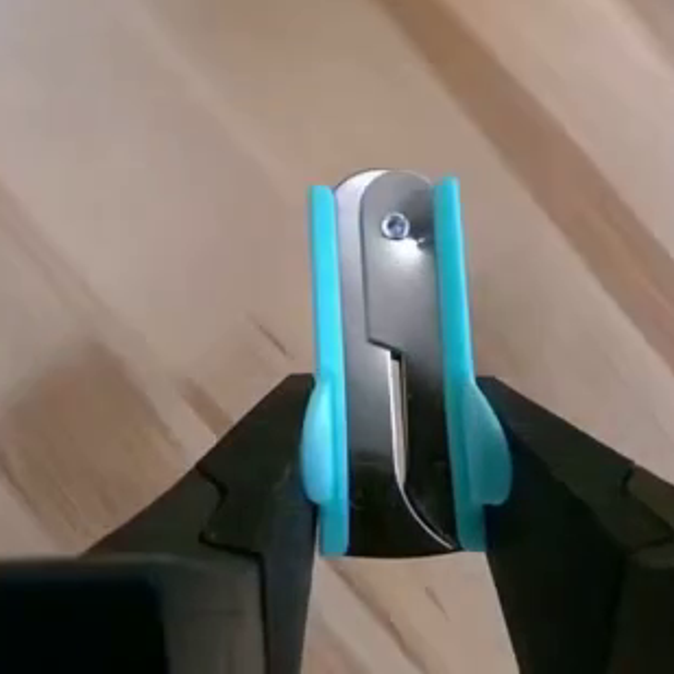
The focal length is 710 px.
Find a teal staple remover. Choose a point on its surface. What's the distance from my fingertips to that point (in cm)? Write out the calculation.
Where the fingertips would meet: at (402, 402), depth ≈ 10.9 cm
Teal staple remover: at (404, 448), depth ≈ 9.6 cm
Forward = object depth - fingertip depth = 9.6 - 10.9 = -1.3 cm
Right of the fingertips ≈ -0.1 cm
Down from the fingertips ≈ 0.4 cm
Total distance = √(forward² + right² + down²) = √((-1.3)² + (-0.1)² + 0.4²) = 1.4 cm
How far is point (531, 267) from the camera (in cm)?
16.4
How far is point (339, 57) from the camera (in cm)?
16.0
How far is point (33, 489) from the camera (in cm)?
16.2
